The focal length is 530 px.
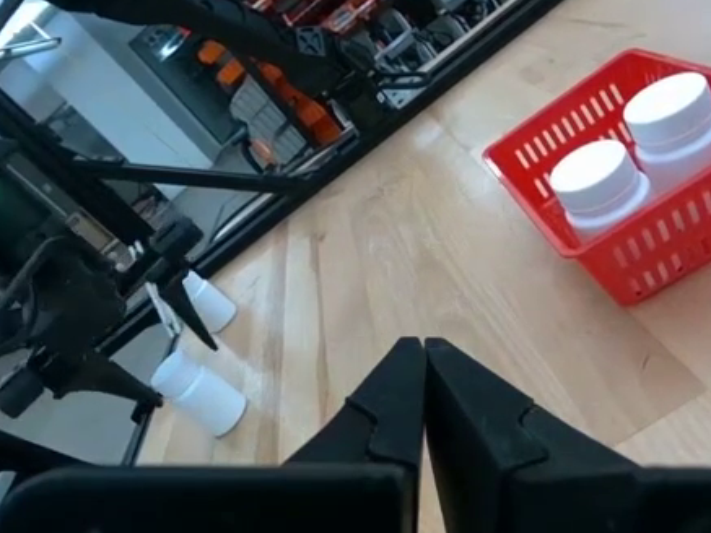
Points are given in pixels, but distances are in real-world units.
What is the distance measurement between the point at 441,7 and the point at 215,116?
2.647 metres

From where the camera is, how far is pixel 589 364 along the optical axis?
255 mm

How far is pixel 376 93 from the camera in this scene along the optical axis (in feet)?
2.315

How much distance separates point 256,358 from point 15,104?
0.486 meters

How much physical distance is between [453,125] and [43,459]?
44.35 inches

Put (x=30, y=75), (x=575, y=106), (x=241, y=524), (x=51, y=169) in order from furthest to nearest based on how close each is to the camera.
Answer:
(x=30, y=75)
(x=51, y=169)
(x=575, y=106)
(x=241, y=524)

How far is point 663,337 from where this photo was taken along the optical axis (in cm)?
23.9

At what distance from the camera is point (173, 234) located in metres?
0.395

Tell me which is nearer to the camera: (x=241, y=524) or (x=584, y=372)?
(x=241, y=524)

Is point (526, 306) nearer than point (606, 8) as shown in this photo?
Yes

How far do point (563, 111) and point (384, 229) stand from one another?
214mm

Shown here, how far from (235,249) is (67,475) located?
0.764 m

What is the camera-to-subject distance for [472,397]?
0.076 meters

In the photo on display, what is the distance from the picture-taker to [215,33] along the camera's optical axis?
22.20 inches

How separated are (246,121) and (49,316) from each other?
2.892 m

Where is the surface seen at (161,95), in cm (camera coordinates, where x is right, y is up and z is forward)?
(-154.3, 137.0, 422.3)

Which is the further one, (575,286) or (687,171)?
(575,286)

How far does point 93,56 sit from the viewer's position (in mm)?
4086

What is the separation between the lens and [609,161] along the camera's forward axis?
0.235 meters

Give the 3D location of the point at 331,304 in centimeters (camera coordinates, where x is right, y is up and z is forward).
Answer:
(-2.2, -3.5, 47.5)

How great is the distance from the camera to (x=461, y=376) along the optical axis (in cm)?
8.4

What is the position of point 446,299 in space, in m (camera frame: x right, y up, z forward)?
(0.064, -0.024, 0.370)

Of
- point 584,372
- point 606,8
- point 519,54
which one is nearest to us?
point 584,372
